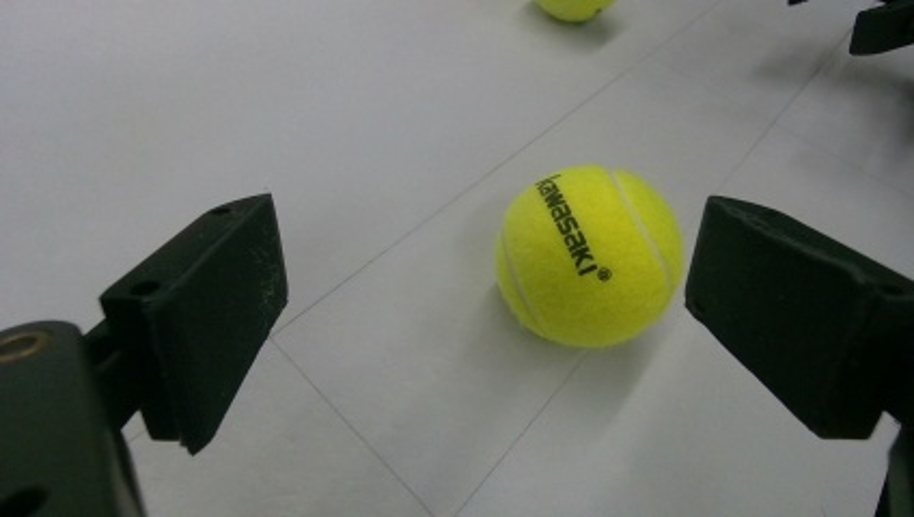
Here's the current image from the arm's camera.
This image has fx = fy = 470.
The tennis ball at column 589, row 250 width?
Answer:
about 0.062 m
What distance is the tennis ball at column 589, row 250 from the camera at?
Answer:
about 0.145 m
